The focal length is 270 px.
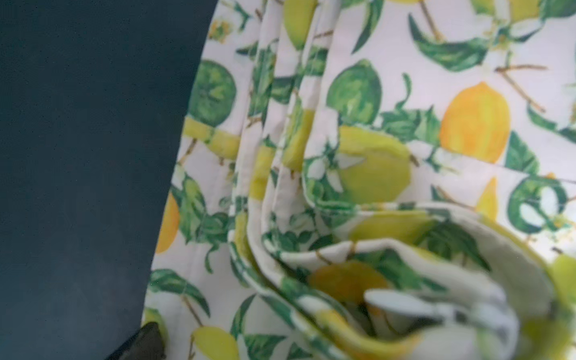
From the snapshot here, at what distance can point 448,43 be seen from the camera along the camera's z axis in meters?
0.083

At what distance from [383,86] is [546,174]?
0.186ft

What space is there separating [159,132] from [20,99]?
0.052 m

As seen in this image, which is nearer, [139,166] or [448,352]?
[448,352]

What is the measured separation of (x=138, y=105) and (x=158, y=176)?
2.4 cm

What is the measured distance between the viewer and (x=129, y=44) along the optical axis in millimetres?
95

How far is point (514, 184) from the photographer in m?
0.083

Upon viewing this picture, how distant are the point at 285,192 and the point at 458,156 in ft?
0.179

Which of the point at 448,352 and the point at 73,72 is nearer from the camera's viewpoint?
the point at 448,352

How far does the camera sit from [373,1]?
8.4 centimetres

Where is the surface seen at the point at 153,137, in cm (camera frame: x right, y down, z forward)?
(-4.7, -1.4, 9.7)

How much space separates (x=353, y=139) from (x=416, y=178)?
2.2 cm

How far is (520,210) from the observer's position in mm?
84

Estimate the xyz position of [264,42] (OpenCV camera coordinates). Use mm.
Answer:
(-8, -41, 89)

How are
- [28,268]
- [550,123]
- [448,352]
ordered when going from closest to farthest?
[448,352]
[550,123]
[28,268]

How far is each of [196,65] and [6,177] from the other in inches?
3.21

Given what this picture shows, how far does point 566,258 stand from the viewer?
3.26 inches

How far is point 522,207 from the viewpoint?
0.274ft

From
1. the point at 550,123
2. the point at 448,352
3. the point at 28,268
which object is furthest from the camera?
the point at 28,268

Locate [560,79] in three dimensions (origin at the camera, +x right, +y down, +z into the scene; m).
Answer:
(0.083, -0.028, 0.082)

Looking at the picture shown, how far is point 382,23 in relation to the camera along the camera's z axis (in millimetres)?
84

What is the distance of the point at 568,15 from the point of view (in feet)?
0.269
